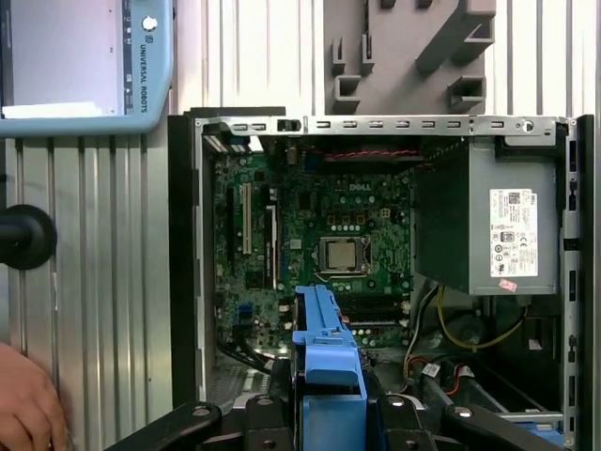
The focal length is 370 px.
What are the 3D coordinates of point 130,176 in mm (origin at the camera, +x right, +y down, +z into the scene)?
(-216, -70, 473)

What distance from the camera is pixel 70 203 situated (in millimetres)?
474

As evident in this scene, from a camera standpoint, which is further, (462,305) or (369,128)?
(462,305)

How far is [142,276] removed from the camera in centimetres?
47.7

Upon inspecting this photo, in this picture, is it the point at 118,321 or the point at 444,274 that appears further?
the point at 118,321

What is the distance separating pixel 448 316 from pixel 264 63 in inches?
15.78

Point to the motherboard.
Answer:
(319, 236)

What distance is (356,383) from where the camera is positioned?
133 mm

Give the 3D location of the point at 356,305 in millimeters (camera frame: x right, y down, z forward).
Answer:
(71, 93, 461)

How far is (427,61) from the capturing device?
17.71 inches

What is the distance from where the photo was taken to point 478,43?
0.439 meters

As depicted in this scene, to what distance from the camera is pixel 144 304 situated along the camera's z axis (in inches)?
18.90

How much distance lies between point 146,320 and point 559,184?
0.480m

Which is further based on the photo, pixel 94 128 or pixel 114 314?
pixel 114 314

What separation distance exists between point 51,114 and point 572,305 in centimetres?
58.5

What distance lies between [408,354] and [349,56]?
37.8 centimetres

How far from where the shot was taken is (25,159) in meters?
0.471

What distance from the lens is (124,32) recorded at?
435 millimetres
